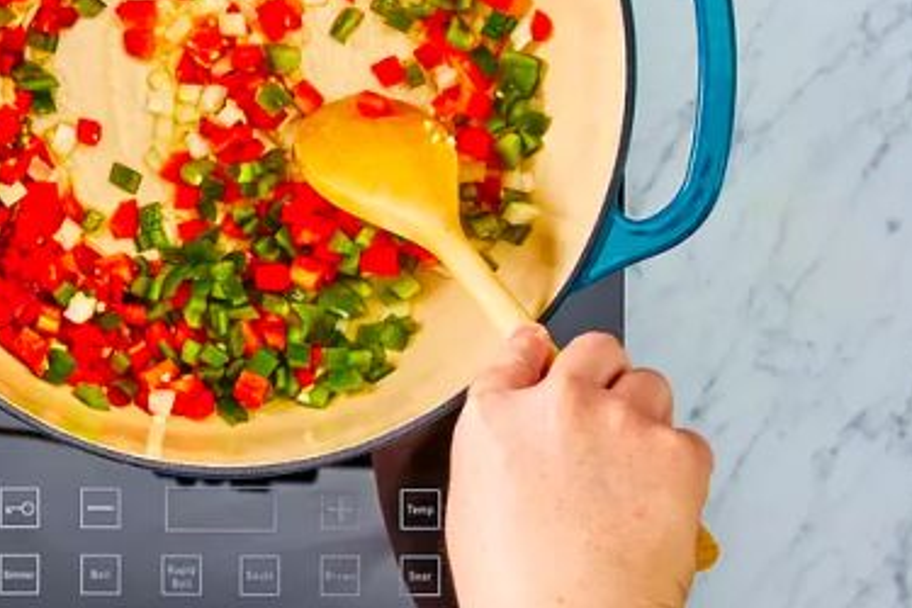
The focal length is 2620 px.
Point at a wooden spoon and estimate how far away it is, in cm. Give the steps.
Location: (414, 203)
Endpoints: (327, 105), (716, 558)
Apparent size = √((716 - 327)² + (558 - 105)²) = 597 px
Actual size ≈ 20.9 cm
Depth = focal length · actual size / apparent size = 2620 · 20.9 / 597 = 91.7 cm
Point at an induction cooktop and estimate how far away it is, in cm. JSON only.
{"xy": [69, 511], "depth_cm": 96.1}
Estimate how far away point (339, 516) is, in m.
0.958
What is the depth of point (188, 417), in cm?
94.2
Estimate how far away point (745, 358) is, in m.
1.018
